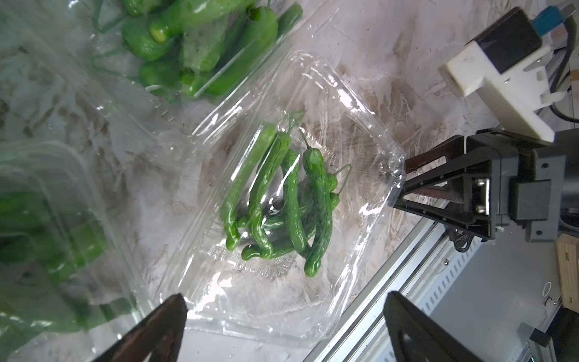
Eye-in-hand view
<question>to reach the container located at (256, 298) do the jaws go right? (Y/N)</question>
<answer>N</answer>
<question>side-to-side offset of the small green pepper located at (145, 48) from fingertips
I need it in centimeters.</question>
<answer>left 8.4 centimeters</answer>
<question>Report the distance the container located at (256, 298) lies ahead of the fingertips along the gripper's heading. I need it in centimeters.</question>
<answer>7.3 centimeters</answer>
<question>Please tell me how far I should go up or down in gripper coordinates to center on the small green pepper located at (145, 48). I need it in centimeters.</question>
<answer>up 10.2 centimeters</answer>
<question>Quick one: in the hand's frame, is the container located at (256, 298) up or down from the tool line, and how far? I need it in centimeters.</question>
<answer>down 9.8 centimeters</answer>
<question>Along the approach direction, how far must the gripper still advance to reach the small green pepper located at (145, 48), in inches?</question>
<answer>3.2 inches</answer>
